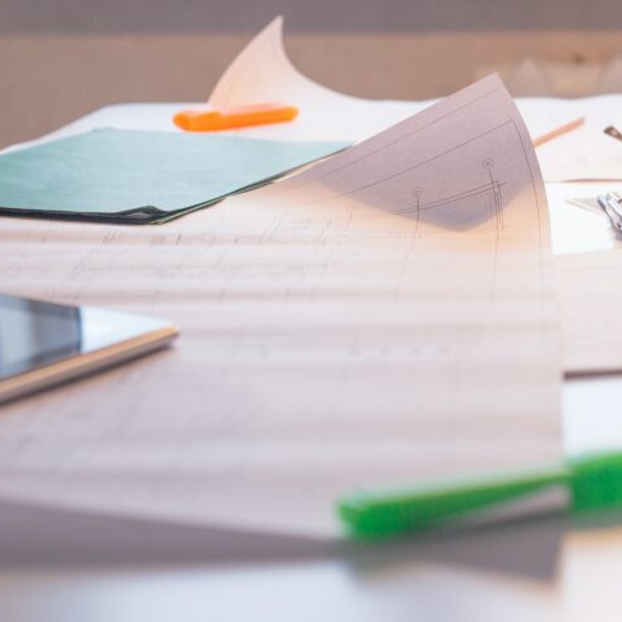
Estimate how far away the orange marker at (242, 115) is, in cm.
122.3
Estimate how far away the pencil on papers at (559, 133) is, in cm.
117.7
